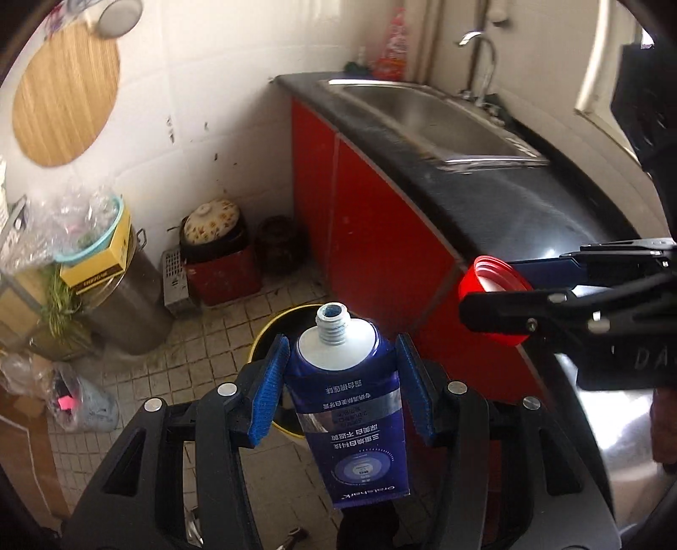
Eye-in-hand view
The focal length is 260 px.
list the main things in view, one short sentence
A blue tube in a gripper, a red cap in another gripper, a sink with a faucet, cabinets, a round wooden board and some plastic bags.
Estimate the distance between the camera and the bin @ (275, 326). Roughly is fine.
~18 inches.
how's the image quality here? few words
Slightly soft, with glare on the counter
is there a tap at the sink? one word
Yes
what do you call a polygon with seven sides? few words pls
A heptagon
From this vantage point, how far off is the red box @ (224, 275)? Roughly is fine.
~37 inches.
